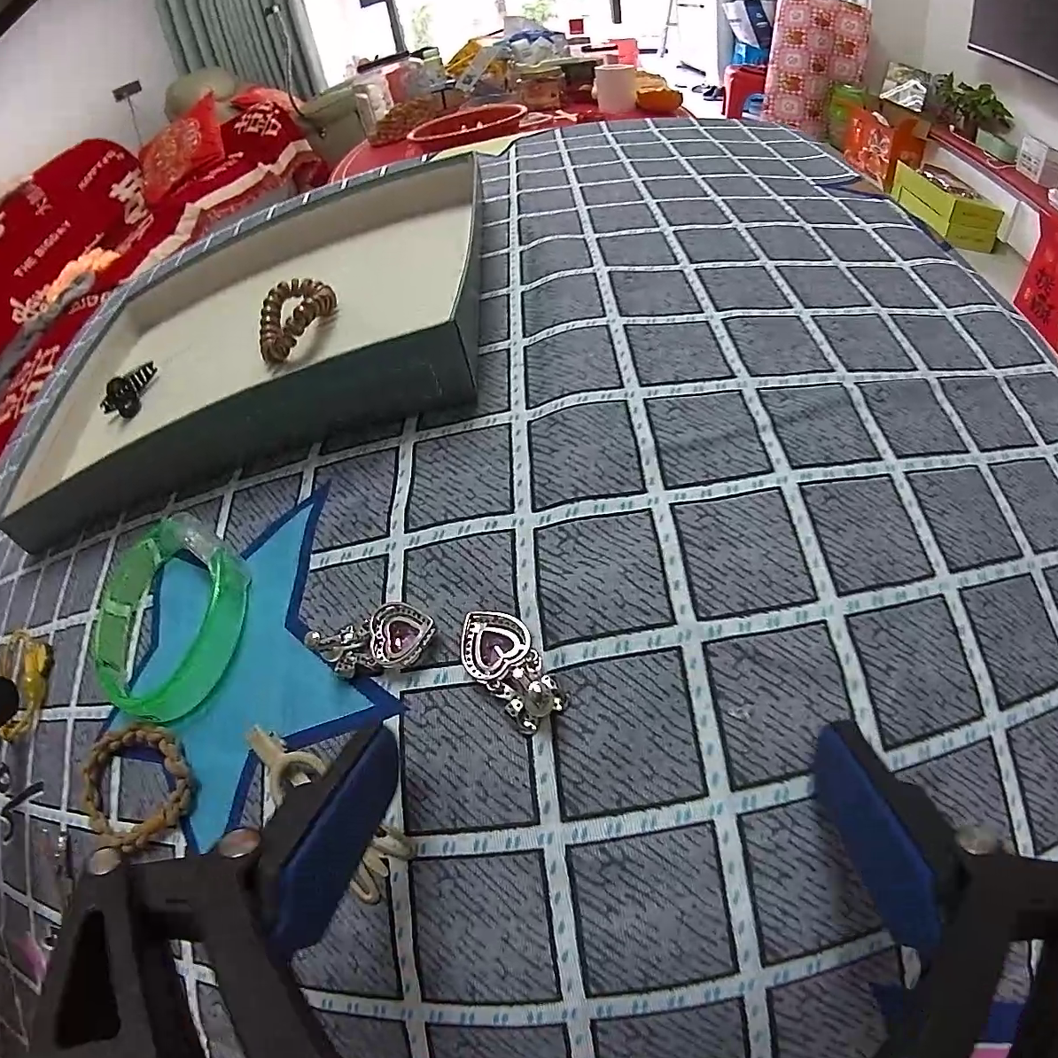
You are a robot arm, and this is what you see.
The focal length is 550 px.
Question: Considering only the image's vertical axis, to reach the silver heart earring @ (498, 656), which way does the box @ (931, 192) need to move?
Options: up | down
Answer: down

Question: Which way, left or right, should the box @ (931, 192) be dragged across the image to reach the shallow cream-lined tray @ (395, 244)?
Options: left | right
Answer: left

Question: Judging by the image, which way, down or up, should the shallow cream-lined tray @ (395, 244) go to reach the silver heart earring?
Options: down | up
Answer: down

Question: In terms of the image's left and right, which way does the box @ (931, 192) go to reach the silver heart earring?
Options: right | left
Answer: left

Question: With the camera as the reference point, is the box @ (931, 192) farther or closer than the silver heart earring?
Options: closer | farther
Answer: farther

